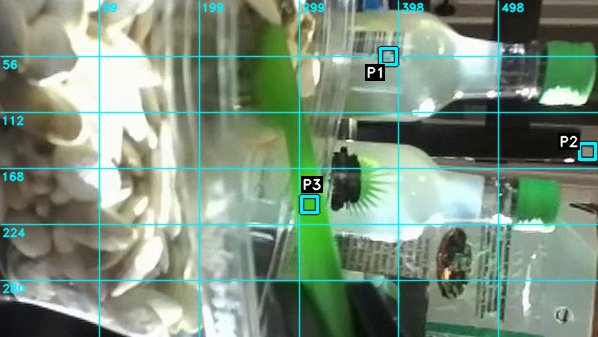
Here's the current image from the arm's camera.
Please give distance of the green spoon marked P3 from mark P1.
Estimated: 17.5 cm.

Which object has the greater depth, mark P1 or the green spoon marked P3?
Mark P1.

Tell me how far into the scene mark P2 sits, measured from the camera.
Roughly 249.1 cm.

